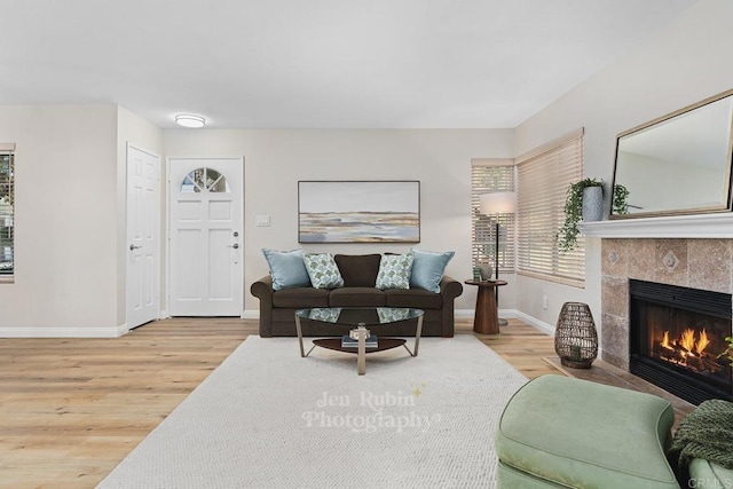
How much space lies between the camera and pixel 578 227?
133 inches

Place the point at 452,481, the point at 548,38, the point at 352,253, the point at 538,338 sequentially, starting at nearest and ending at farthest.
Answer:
1. the point at 452,481
2. the point at 548,38
3. the point at 538,338
4. the point at 352,253

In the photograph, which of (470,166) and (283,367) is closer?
(283,367)

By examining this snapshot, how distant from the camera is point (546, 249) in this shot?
443 centimetres

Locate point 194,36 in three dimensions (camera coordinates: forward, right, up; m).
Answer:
(2.81, -1.18, 1.43)

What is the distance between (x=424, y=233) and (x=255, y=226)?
83.8 inches

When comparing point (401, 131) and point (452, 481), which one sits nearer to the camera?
point (452, 481)

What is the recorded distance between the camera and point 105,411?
2436 millimetres

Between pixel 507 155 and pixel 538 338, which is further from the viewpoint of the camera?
pixel 507 155

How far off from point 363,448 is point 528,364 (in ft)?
6.15

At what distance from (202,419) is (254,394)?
0.42 metres

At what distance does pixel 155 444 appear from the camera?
201cm

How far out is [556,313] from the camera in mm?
4156

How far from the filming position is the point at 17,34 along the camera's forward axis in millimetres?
2818

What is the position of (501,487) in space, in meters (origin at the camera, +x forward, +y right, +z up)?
(1.36, 0.44, -0.80)

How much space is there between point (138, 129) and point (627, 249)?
4.96 metres

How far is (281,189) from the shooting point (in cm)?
521

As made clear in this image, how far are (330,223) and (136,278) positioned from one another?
2.31 metres

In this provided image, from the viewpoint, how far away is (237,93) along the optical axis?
3.94 meters

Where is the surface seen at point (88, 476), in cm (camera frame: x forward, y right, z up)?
(177, -119, -100)

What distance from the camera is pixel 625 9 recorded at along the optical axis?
2486mm

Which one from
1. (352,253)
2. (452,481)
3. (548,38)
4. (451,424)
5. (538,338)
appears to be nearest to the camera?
(452,481)

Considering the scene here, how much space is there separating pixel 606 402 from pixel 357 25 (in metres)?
2.50
